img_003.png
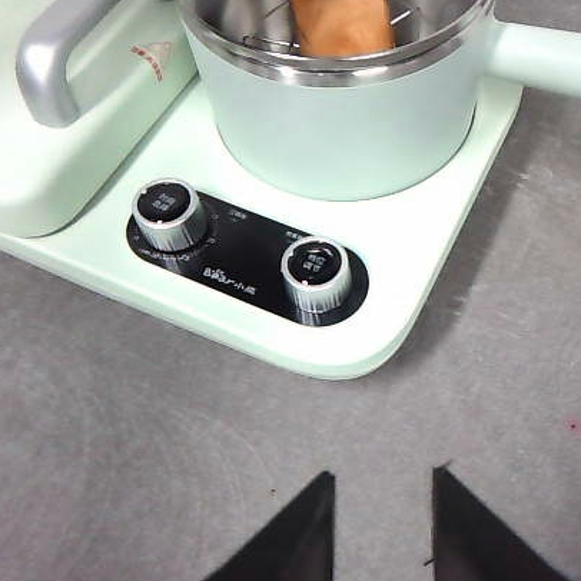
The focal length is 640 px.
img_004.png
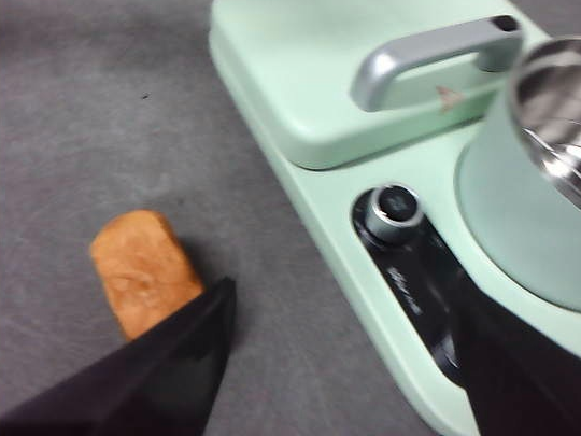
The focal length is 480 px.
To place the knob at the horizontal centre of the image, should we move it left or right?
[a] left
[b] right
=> a
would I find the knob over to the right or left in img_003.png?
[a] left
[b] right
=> a
